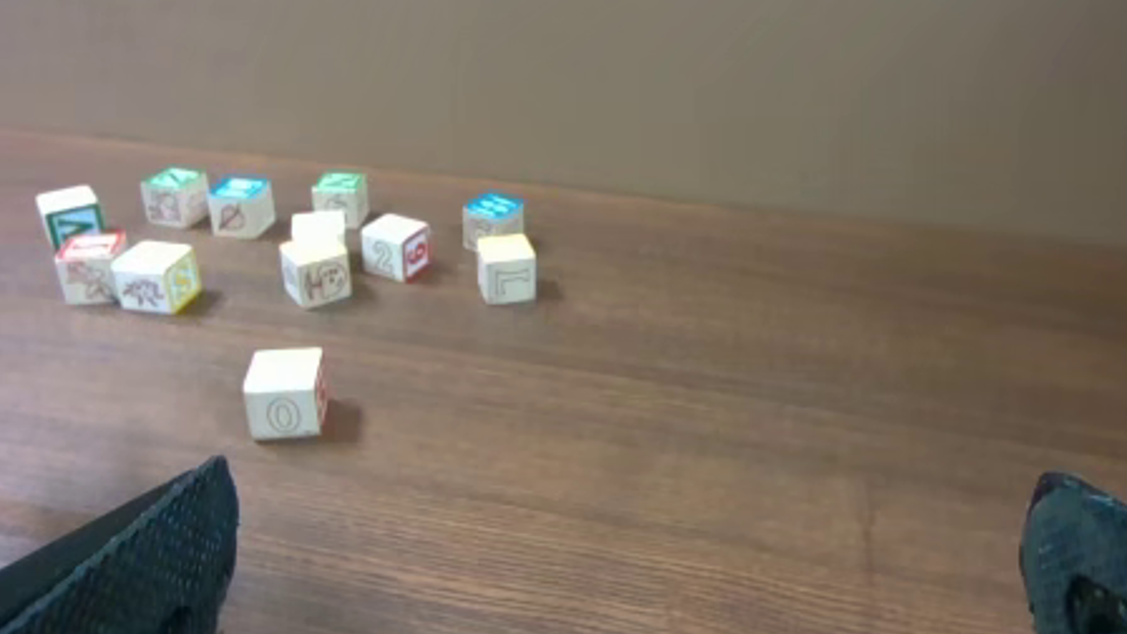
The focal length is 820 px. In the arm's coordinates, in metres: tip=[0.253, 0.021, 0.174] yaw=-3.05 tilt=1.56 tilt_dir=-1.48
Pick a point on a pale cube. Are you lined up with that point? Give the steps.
Pale cube: pixel (283, 388)
Spot straight below the gripper: below the picture
Error right in the picture: about -0.144 m
Error up in the picture: about 0.220 m
Picture right, in the arm's axes = (cos(yaw), sin(yaw)) = (cos(-3.05), sin(-3.05)) = (-0.996, -0.091)
Picture up, in the arm's axes = (-sin(yaw), cos(yaw)) = (0.091, -0.996)
Move = error right * picture right + error up * picture up = -0.144 * (-0.996, -0.091) + 0.220 * (0.091, -0.996) = (0.163, -0.206) m
Goal = tip + move = (0.253, 0.021) + (0.163, -0.206) = (0.416, -0.185) m
Length of the move = sqrt(0.163^2 + (-0.206)^2) = 0.263 m
Lined up (within 0.02 m)? 0.263 >= 0.02, so no
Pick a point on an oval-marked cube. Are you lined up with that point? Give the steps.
Oval-marked cube: pixel (154, 278)
Spot straight below the gripper: below the picture
Error right in the picture: about -0.252 m
Error up in the picture: about 0.315 m
Picture right, in the arm's axes = (cos(yaw), sin(yaw)) = (cos(-3.05), sin(-3.05)) = (-0.996, -0.091)
Picture up, in the arm's axes = (-sin(yaw), cos(yaw)) = (0.091, -0.996)
Move = error right * picture right + error up * picture up = -0.252 * (-0.996, -0.091) + 0.315 * (0.091, -0.996) = (0.280, -0.291) m
Goal = tip + move = (0.253, 0.021) + (0.280, -0.291) = (0.533, -0.270) m
Length of the move = sqrt(0.280^2 + (-0.291)^2) = 0.404 m
Lined up (within 0.02 m)? 0.404 >= 0.02, so no
